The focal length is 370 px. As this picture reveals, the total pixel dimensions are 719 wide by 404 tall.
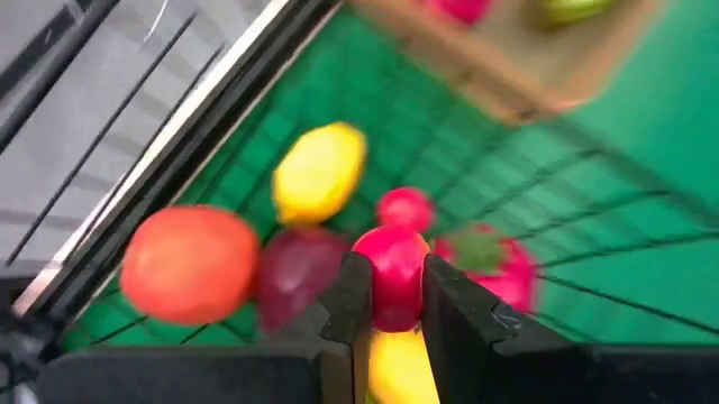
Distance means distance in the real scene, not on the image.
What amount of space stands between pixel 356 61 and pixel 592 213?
0.202 metres

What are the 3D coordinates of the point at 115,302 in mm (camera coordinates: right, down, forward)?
(-180, 70, 262)

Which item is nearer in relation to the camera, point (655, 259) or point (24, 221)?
point (655, 259)

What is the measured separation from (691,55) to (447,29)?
198 mm

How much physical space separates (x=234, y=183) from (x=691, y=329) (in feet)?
1.097

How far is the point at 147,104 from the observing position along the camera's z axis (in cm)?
27.3

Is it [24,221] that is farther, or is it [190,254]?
[24,221]

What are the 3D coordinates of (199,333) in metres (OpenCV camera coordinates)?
(-0.116, 0.091, 0.257)

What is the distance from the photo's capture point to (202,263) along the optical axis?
194 millimetres

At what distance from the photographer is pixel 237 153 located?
0.269m

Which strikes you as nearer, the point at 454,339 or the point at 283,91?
the point at 454,339

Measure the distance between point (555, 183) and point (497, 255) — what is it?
100 mm

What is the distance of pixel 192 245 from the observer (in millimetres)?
194

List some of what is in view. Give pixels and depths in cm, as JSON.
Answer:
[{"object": "lemon", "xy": [320, 174], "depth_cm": 21.7}]

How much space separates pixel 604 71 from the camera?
7.77 inches

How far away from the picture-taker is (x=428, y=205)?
0.237m

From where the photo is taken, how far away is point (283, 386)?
0.118 ft

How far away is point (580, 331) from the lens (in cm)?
24.8
